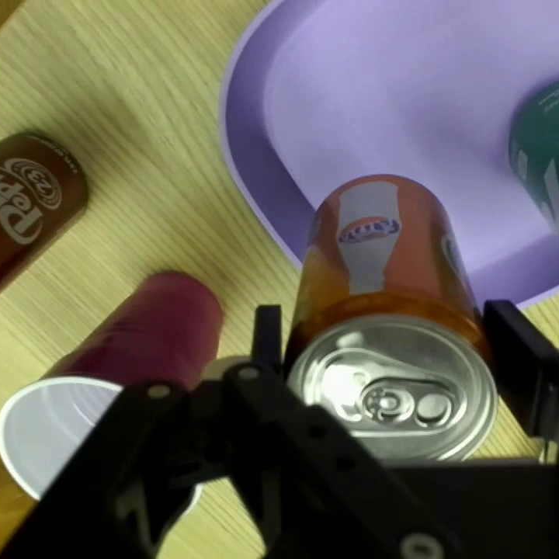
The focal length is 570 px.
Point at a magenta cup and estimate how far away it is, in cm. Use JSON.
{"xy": [155, 340], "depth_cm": 26.6}
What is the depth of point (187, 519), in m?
0.442
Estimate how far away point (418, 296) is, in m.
0.139
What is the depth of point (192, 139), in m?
0.293
